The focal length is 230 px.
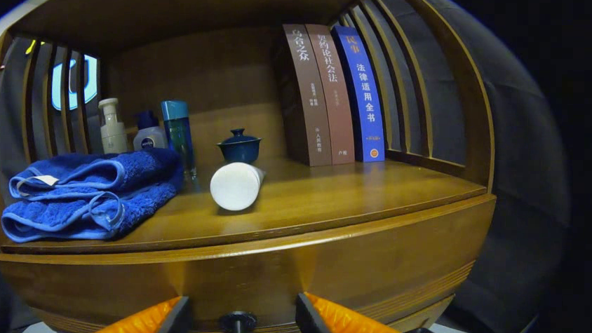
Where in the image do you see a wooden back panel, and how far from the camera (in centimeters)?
(208, 87), 43.2 centimeters

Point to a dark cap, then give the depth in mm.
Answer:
(146, 120), 318 mm

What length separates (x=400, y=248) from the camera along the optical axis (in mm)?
134

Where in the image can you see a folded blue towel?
(92,193)

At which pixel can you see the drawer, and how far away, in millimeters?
(236, 276), 108 millimeters

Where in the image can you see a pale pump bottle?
(112, 127)

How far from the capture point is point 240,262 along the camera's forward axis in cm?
10.8

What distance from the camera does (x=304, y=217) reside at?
142mm

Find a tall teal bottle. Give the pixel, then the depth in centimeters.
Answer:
(177, 134), 30.6 centimeters

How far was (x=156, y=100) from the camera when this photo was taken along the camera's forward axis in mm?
408

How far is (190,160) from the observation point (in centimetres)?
32.3

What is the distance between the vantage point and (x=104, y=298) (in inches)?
3.39

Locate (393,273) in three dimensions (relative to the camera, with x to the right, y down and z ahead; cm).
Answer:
(7.4, 7.9, 13.5)

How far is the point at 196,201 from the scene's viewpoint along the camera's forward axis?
19.2cm

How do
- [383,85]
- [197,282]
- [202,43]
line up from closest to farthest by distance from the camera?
1. [197,282]
2. [383,85]
3. [202,43]

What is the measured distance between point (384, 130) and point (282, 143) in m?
0.213

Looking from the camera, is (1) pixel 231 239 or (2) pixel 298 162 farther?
(2) pixel 298 162

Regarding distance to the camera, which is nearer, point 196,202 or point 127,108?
point 196,202

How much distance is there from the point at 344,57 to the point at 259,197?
0.284m

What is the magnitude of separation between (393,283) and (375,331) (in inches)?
2.77

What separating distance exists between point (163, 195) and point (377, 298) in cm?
21.7

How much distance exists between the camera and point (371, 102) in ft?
1.075

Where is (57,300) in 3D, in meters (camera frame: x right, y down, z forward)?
(-0.185, 0.114, 0.072)
